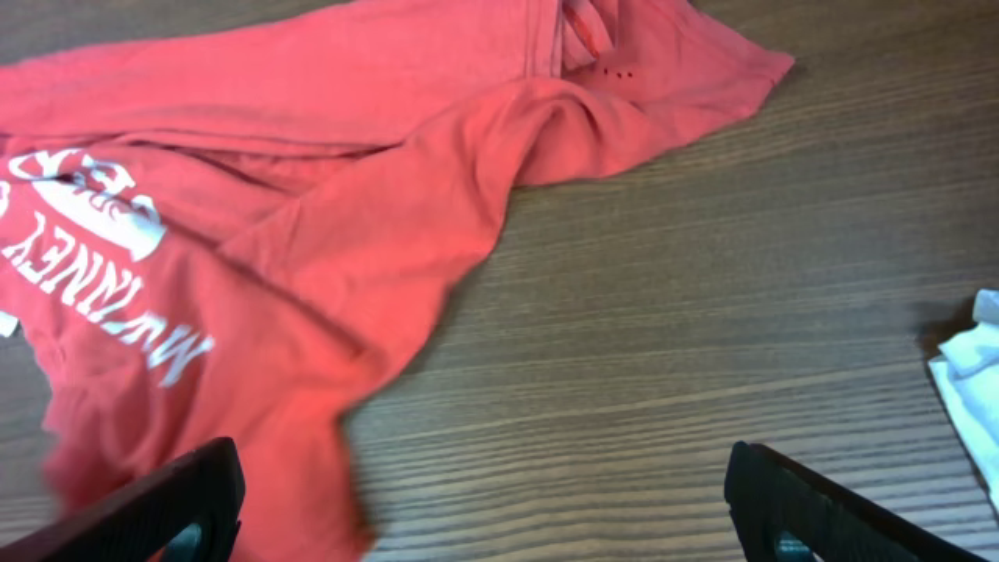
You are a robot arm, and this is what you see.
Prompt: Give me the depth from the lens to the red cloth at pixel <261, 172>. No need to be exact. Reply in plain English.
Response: 33 cm from the camera.

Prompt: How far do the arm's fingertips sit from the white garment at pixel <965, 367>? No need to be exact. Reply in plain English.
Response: Around 27 cm, I'd say.

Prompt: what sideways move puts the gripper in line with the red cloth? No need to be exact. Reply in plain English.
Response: It's 15 cm to the left.

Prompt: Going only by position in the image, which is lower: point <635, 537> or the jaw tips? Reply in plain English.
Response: Point <635, 537> is lower in the image.

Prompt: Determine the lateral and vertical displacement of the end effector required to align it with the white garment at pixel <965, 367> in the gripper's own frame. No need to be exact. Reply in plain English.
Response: The gripper should go 23 cm to the right and 7 cm down.

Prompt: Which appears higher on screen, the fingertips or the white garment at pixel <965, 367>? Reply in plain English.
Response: The white garment at pixel <965, 367> is higher in the photo.

